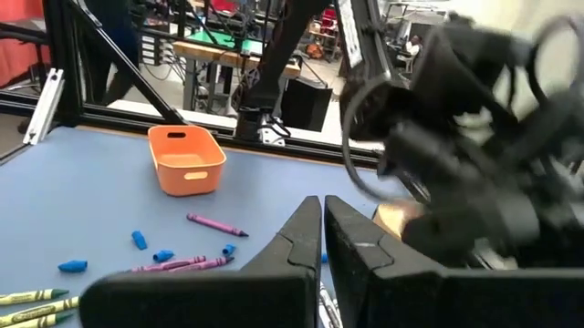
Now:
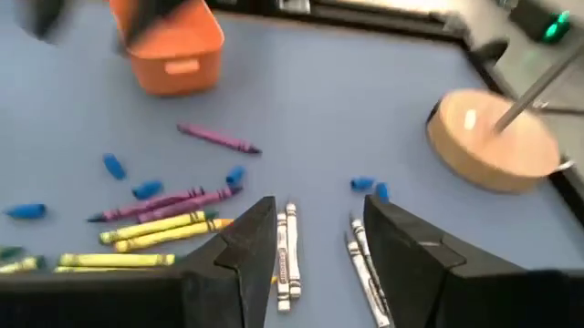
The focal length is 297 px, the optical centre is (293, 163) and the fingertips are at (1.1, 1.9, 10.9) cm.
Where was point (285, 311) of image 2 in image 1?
out of view
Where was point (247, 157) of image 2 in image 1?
[238, 238]
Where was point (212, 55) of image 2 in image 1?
[216, 168]
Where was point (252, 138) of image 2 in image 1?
[242, 226]
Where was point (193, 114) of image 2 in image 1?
[199, 208]
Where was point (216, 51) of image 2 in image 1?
[220, 166]
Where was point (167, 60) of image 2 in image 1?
[186, 170]
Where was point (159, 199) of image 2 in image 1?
[172, 262]
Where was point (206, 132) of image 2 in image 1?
[208, 220]
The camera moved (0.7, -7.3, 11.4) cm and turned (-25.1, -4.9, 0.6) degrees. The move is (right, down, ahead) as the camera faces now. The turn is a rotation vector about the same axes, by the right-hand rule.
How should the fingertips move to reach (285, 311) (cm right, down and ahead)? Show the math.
Same point in image 1: out of view, so can't triangulate
Estimated depth: about 21.9 cm
Right of the camera = (x - centre x) * depth / focal length = (285 - 293) * 21.9 / 297 = -0.6 cm
Down from the camera = (y - centre y) * depth / focal length = (311 - 163) * 21.9 / 297 = 10.9 cm
Offset = (right, down, depth) - fingertips = (-0.6, 10.9, 21.9) - (1.1, 1.9, 10.9) = (-1.7, 9.0, 11.0) cm
Between the fingers? no
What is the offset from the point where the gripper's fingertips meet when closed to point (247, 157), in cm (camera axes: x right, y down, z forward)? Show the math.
Same point in image 1: (238, 238)
Lens distortion: small
Without the rotation = (238, 238) rotated by (25.1, 4.9, -0.6) degrees = (265, 106)
Disparity in y = 106 - 157 = -51 px
Pixels from centre = 106 - 163 = -57 px
Depth = (focal length * move down - pixels from centre * move ahead) / disparity = (297 * (-7.3) - (-57) * 11.4) / (-51) = (-2168.1 - (-649.8)) / (-51) = -1518.3 / (-51) = 29.8 cm
Right of the camera = (x - centre x) * depth / focal length = (247 - 293) * 29.8 / 297 = -4.6 cm
Down from the camera = (y - centre y) * depth / focal length = (157 - 163) * 29.8 / 297 = -0.6 cm
Offset = (right, down, depth) - fingertips = (-4.6, -0.6, 29.8) - (1.1, 1.9, 10.9) = (-5.7, -2.5, 18.9) cm
Between the fingers? no
